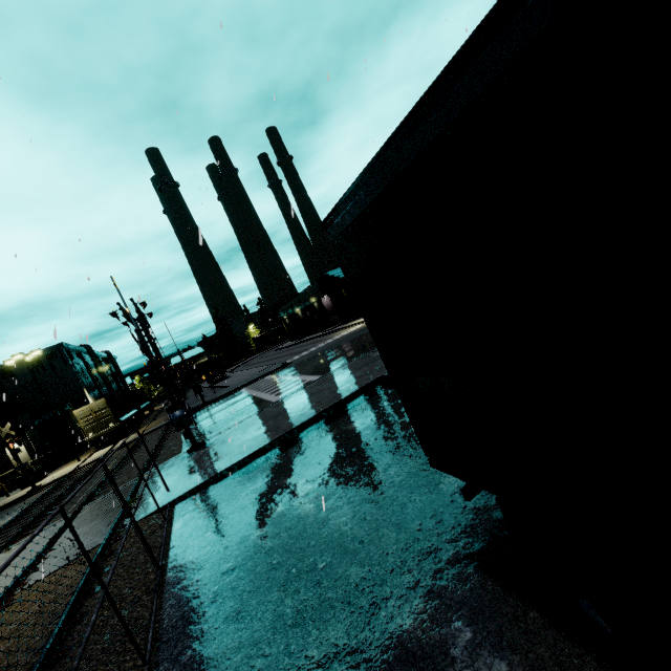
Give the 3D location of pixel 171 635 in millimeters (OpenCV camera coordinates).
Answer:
(-2038, 3732, 4168)

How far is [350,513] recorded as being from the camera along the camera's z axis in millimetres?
5523

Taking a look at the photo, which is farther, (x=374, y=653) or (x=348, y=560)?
(x=348, y=560)

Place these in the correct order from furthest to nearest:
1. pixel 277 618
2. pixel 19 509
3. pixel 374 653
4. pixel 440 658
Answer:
pixel 19 509, pixel 277 618, pixel 374 653, pixel 440 658

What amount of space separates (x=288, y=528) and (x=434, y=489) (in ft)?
8.42

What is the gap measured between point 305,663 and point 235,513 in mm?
3859

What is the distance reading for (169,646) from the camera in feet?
13.2

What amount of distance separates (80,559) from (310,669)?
728 cm

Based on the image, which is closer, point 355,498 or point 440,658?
point 440,658

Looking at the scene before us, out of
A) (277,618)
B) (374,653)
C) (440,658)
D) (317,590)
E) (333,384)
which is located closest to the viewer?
(440,658)

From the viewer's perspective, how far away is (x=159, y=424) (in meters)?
28.7

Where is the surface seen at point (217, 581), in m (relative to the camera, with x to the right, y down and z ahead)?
(-1.69, 3.52, 4.80)

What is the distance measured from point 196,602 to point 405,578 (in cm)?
291

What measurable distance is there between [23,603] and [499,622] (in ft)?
29.1

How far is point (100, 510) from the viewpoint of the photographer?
1068 cm

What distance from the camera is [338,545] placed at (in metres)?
4.91

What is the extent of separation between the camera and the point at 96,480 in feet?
57.5

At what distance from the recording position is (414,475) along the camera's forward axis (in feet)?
18.9

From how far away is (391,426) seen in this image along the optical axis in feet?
26.7

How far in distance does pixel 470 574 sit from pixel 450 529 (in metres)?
0.69

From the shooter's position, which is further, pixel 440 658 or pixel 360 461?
pixel 360 461

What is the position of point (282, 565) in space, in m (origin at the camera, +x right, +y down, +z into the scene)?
(-0.78, 3.37, 4.91)

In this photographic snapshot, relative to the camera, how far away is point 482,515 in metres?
4.26
